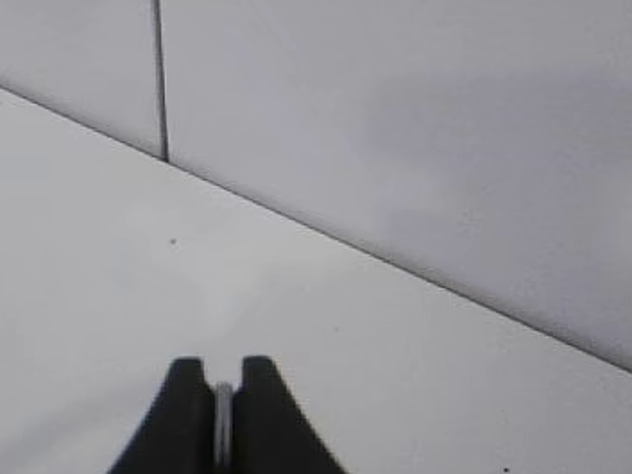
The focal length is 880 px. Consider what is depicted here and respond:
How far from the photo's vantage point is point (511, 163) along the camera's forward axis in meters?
0.321

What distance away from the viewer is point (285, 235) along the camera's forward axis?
39.4cm

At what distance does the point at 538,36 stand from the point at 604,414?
156mm

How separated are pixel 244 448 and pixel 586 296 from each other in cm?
28.5

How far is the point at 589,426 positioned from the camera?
35.0 cm

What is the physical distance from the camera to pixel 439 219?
14.14 inches

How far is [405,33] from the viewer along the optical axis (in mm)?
298

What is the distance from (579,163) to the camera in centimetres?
30.8

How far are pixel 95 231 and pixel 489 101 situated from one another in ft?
0.596

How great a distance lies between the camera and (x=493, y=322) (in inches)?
14.77

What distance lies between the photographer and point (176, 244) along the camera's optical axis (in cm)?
38.5

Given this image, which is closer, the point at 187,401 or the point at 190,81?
the point at 187,401

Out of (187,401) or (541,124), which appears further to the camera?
(541,124)

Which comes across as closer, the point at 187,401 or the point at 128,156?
the point at 187,401

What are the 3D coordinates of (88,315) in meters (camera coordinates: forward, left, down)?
(0.360, 0.095, 0.033)

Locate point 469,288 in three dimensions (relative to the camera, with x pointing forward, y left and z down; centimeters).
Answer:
(38.3, -6.5, 2.2)
